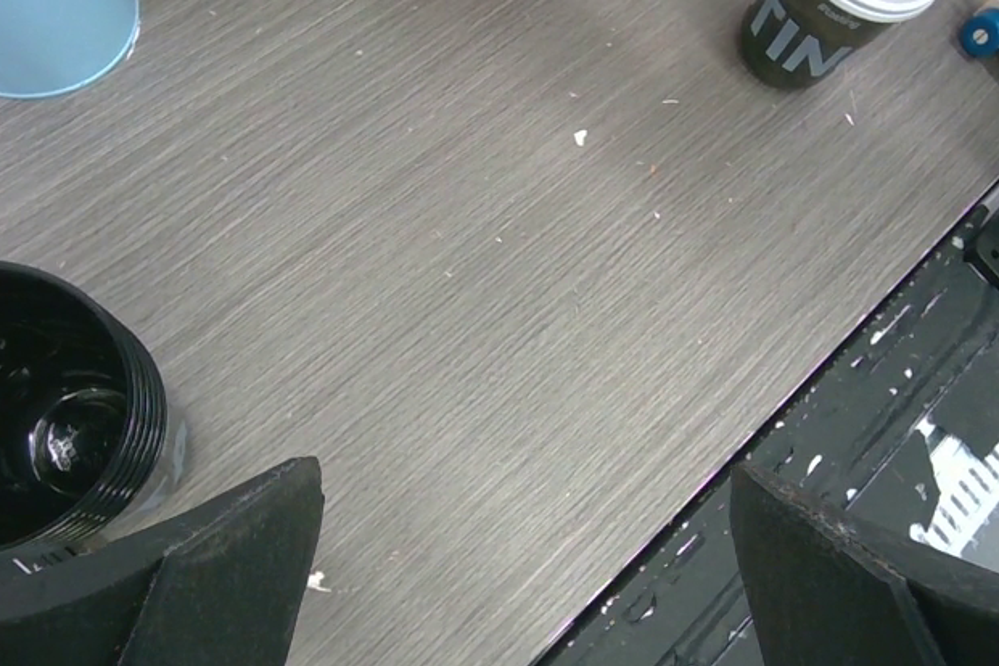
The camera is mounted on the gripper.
the cup seen at (21, 425) L-R distance from jaws (mm; count right as positive)	-200
